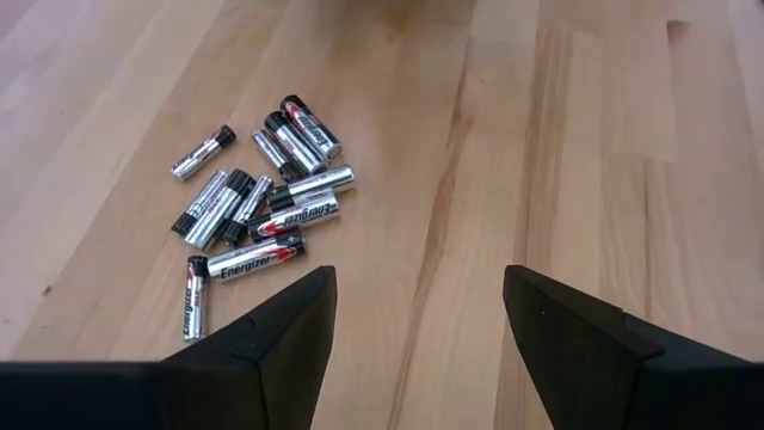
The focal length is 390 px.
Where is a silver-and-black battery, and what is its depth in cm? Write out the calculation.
Position in the image: (205, 232)
Opposite edges: (194, 246), (246, 173)
Size in the image = √((246 − 194)² + (246 − 173)²) = 90 px
True size ≈ 4.9 cm
Distance = focal length × true size ÷ size in the image = 390 × 4.9 ÷ 90 = 21.2 cm
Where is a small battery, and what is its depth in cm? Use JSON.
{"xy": [312, 127], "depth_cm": 23.2}
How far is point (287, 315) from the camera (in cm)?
7.4
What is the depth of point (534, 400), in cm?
18.2
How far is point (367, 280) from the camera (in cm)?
20.7
